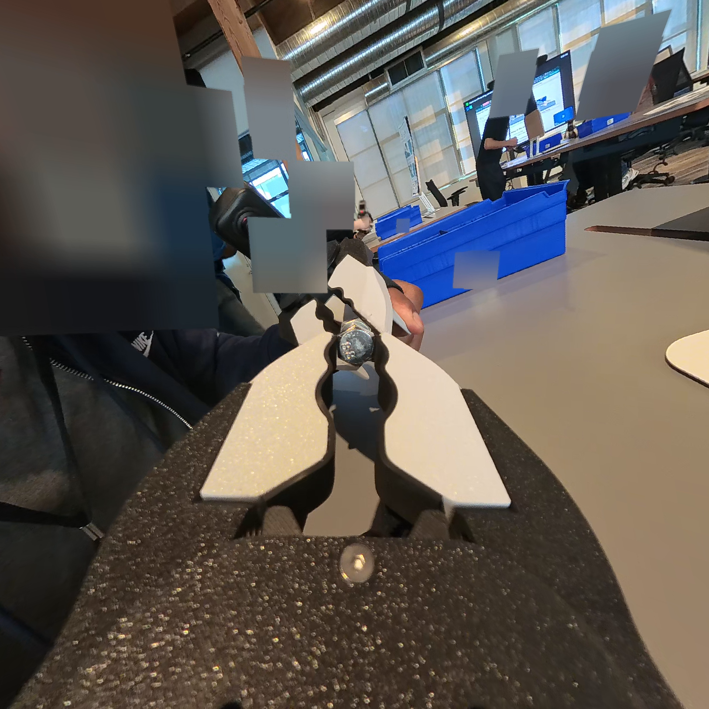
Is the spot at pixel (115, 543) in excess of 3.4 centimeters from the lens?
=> Yes.
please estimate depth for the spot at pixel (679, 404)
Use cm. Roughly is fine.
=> 18 centimeters.
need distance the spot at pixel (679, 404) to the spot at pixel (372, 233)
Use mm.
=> 2422 millimeters.
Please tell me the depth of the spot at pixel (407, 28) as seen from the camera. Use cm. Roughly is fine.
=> 392 centimeters.
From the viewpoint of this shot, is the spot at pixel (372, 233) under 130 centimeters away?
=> No.
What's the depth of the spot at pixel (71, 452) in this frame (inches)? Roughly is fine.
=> 8 inches.
